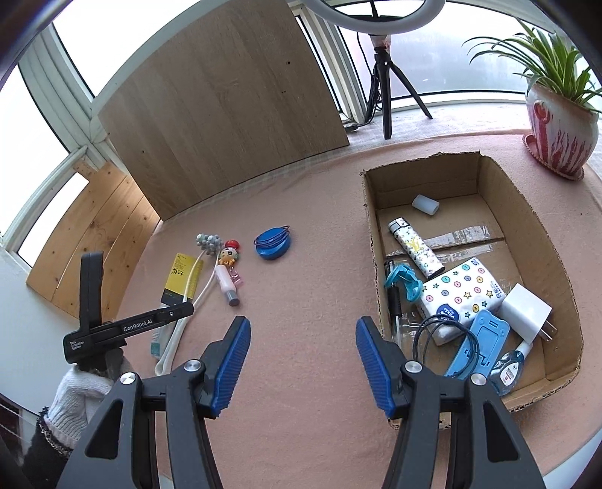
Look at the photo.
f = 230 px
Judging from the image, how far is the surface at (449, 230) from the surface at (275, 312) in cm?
22.1 centimeters

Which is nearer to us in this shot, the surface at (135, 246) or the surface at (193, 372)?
the surface at (193, 372)

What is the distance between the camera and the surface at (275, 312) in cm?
26.3 centimeters

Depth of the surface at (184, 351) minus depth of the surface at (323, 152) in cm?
-15.7 centimeters

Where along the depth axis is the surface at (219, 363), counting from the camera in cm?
7.6 centimeters

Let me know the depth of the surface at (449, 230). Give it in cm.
22.2 centimeters

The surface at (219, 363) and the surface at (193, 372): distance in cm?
1.1 centimeters

